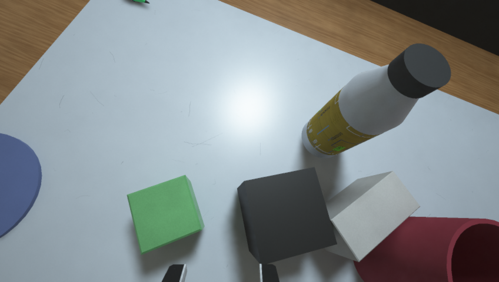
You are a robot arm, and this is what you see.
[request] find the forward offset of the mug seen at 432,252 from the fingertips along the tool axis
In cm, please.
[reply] 3.4 centimetres
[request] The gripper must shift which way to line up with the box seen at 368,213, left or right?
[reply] right
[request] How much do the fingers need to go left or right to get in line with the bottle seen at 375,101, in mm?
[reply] right: 97 millimetres
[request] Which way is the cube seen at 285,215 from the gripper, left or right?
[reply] right
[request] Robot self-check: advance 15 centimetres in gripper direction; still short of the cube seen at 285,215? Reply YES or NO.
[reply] NO
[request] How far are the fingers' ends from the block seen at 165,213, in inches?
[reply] 3.4 inches
